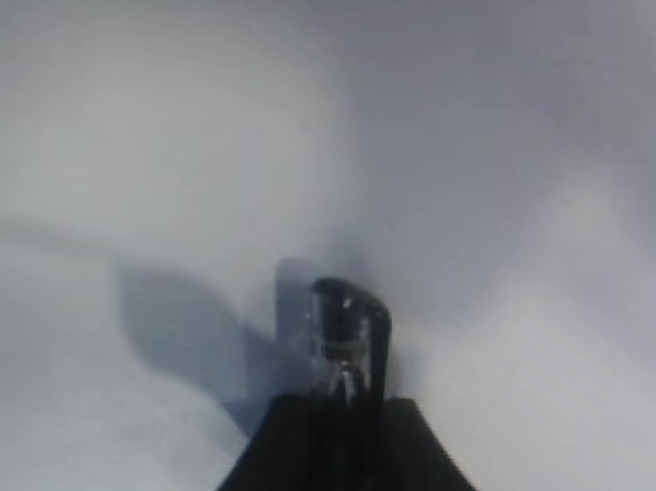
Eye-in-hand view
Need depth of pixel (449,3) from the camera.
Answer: 10.3 centimetres.
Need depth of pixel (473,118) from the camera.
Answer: 10.8 centimetres.
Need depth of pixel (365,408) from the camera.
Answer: 10.8 centimetres.
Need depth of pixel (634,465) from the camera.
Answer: 13.2 centimetres.
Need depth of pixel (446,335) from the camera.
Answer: 11.9 centimetres.
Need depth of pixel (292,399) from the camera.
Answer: 11.6 centimetres.
